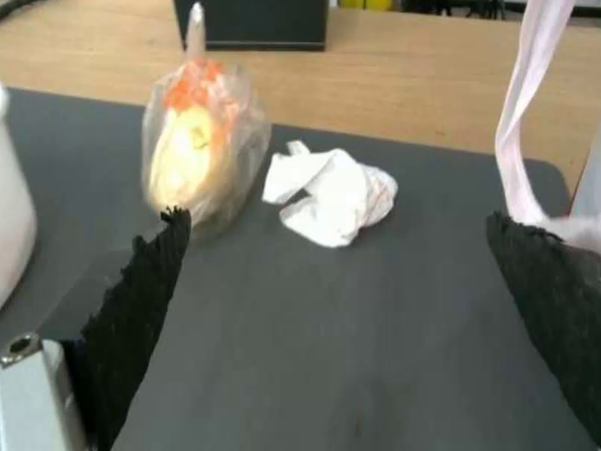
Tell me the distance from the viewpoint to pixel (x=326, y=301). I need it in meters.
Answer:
about 0.265 meters
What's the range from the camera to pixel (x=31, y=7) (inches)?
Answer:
about 25.2 inches
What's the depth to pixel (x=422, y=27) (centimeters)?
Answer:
about 52.6 centimeters
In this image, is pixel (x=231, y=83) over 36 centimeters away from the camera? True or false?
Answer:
false
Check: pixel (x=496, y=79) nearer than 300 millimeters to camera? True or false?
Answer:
false
